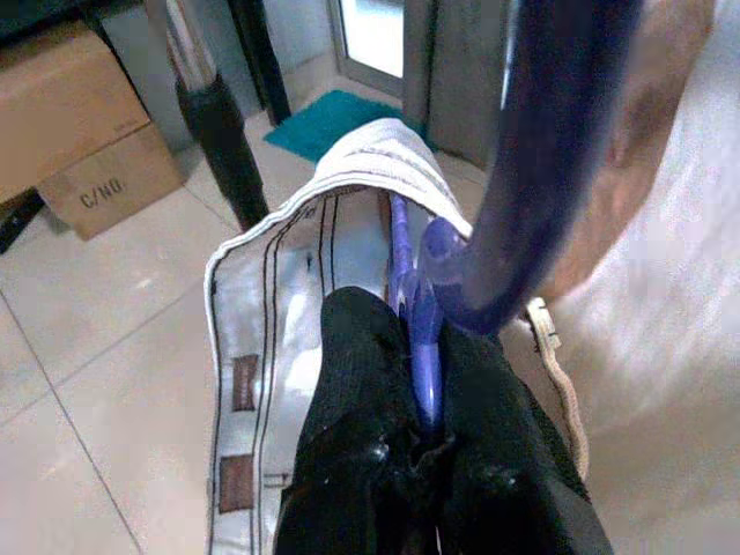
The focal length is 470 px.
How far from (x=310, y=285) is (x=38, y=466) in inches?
38.88

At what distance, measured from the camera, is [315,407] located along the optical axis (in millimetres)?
65

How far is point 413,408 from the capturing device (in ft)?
0.209

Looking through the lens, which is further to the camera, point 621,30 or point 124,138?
point 124,138

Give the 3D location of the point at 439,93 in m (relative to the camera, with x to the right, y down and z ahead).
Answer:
(0.163, -0.421, 1.102)

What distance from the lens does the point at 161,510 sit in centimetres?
79.3

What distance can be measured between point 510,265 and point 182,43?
0.721 feet

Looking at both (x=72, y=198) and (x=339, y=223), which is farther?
(x=72, y=198)

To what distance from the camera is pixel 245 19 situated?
4.101 feet

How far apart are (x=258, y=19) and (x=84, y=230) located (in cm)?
72.7

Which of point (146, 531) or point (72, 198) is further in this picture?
point (72, 198)

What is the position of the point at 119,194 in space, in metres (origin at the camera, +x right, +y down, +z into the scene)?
(-0.655, -0.198, 1.205)

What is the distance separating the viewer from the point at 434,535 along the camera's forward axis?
0.198ft

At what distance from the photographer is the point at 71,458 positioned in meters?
0.865

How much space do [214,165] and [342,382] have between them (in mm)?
227

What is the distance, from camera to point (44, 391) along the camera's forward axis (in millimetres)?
956

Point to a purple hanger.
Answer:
(422, 335)

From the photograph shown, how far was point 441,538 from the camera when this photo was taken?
60 mm
